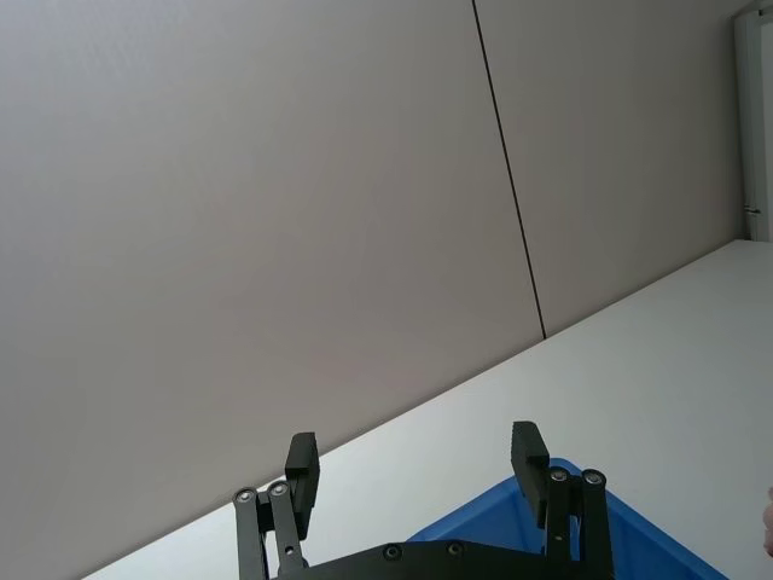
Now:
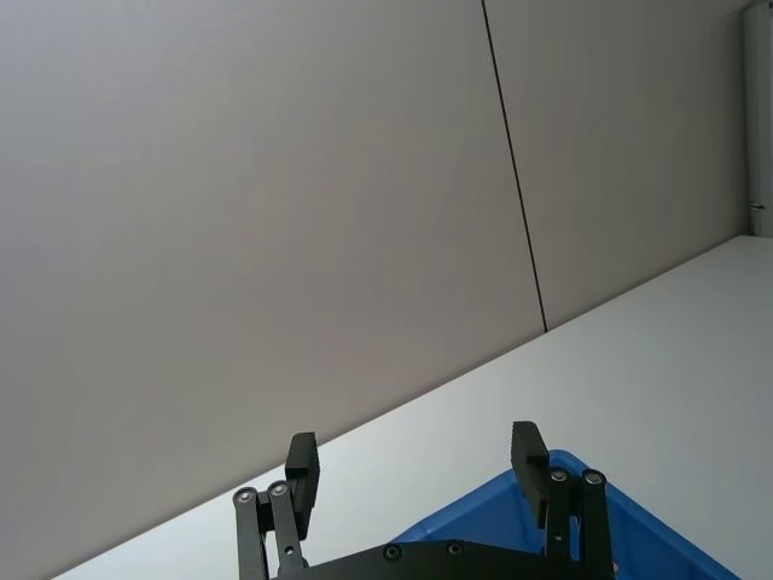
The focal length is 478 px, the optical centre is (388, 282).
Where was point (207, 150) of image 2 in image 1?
[206, 164]
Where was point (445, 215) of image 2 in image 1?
[442, 224]
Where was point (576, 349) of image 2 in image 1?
[575, 356]
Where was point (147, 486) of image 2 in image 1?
[150, 498]
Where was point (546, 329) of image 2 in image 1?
[545, 335]
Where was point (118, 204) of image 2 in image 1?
[119, 219]
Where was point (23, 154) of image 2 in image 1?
[25, 170]
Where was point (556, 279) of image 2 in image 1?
[554, 286]
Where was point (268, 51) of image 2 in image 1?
[266, 65]
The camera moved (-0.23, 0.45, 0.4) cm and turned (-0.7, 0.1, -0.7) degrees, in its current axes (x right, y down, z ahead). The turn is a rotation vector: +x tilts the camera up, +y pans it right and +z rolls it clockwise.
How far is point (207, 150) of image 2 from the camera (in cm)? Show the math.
Match in image 1: (206, 164)
Lens distortion: small
Without the rotation = (206, 164) rotated by (0.7, -0.1, 0.7) degrees = (206, 155)
Disparity in y = 155 − 150 = 5 px, too small to triangulate
Estimated depth ≈ 48.0 cm
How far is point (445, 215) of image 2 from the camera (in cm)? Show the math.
Match in image 1: (442, 224)
Lens distortion: small
Without the rotation = (442, 224) rotated by (0.7, -0.1, 0.7) degrees = (442, 219)
Disparity in y = 219 − 215 = 4 px, too small to triangulate
Estimated depth ≈ 60.0 cm
